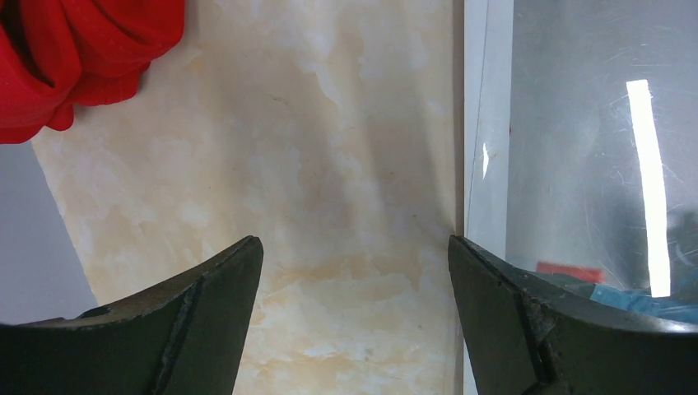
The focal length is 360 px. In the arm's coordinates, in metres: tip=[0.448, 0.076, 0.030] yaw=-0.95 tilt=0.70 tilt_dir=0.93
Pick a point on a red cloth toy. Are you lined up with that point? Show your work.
Red cloth toy: pixel (75, 49)
Where the gripper would land, going straight down: (361, 235)
Offset right in the image ~ -0.086 m
Offset up in the image ~ 0.074 m
Image right, in the arm's axes = (cos(yaw), sin(yaw)) = (cos(-0.95), sin(-0.95)) = (0.582, -0.813)
Image up, in the arm's axes = (-sin(yaw), cos(yaw)) = (0.813, 0.582)
Move = offset right * image right + offset up * image up = -0.086 * (0.582, -0.813) + 0.074 * (0.813, 0.582) = (0.010, 0.113) m
New position = tip + move = (0.448, 0.076) + (0.010, 0.113) = (0.458, 0.189) m
Distance to move = sqrt(0.010**2 + 0.113**2) = 0.113 m
Lined up (within 0.02 m)? 0.113 >= 0.02, so no
